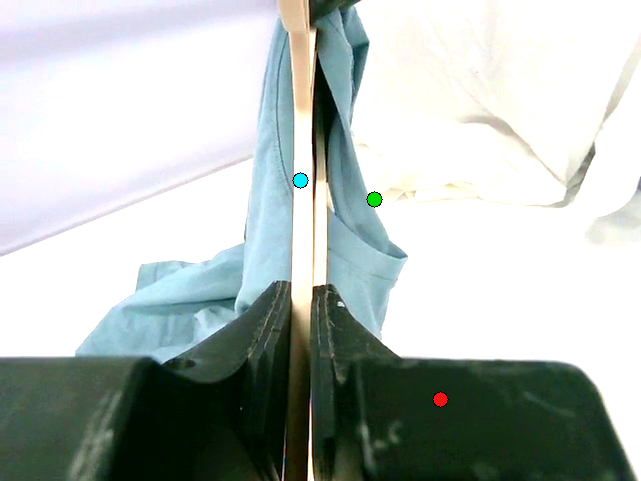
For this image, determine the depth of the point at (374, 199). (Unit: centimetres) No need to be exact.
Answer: 57 cm
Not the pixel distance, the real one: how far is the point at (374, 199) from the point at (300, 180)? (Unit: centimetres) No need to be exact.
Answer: 43 cm
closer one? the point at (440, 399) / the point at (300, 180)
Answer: The point at (440, 399)
